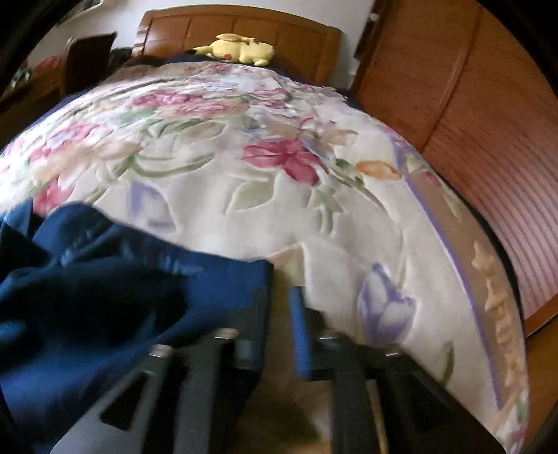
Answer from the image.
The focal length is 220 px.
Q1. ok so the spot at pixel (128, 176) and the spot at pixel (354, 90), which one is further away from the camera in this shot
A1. The spot at pixel (354, 90).

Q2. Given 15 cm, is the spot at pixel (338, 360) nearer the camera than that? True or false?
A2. True.

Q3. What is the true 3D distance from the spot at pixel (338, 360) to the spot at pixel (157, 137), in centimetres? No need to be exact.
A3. Roughly 37 cm.

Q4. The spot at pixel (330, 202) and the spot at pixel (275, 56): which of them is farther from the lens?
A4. The spot at pixel (275, 56).

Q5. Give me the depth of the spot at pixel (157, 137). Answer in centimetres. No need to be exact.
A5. Roughly 28 cm.

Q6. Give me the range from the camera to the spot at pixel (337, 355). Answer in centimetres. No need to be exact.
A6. Roughly 7 cm.

